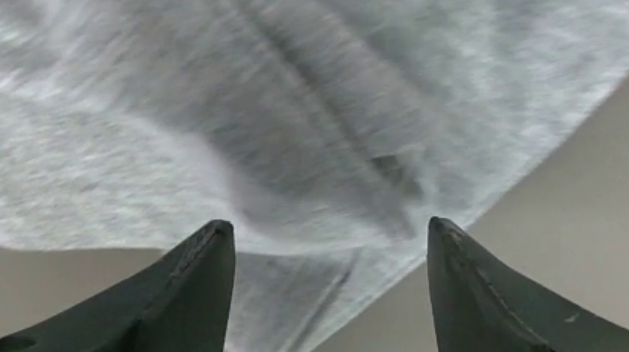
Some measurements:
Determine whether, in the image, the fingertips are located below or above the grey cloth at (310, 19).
below

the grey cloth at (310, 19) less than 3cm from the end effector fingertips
no

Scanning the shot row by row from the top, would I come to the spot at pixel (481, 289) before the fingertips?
no

